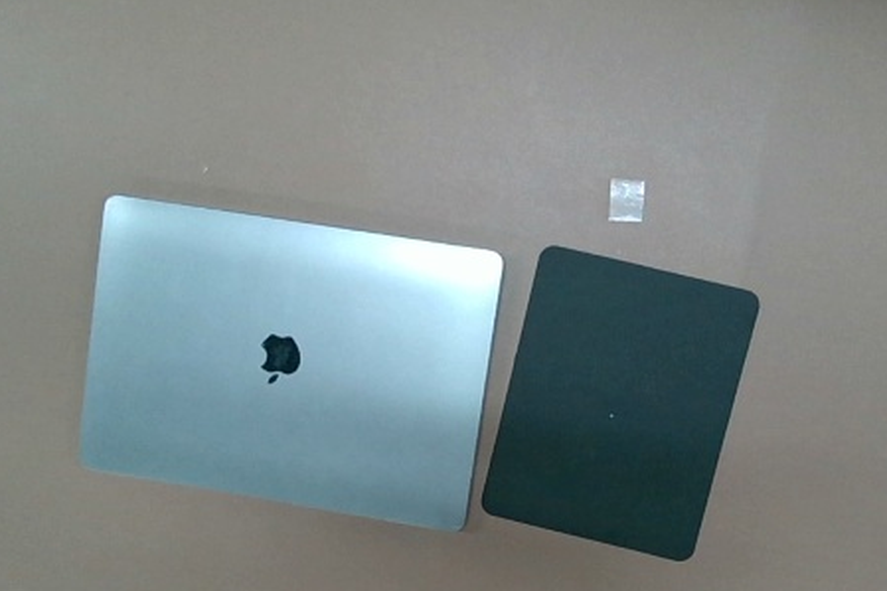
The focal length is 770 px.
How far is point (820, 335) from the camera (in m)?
0.551
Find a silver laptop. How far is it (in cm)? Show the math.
Position in the image: (281, 360)
Edge pixels: (92, 334), (483, 392)
Apparent size = √((483 − 92)² + (392 − 334)²) = 395 px
Actual size ≈ 29.9 cm
Depth = focal length × actual size ÷ apparent size = 770 × 29.9 ÷ 395 = 58.3 cm
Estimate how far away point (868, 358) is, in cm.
55.0
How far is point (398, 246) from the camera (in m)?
0.554
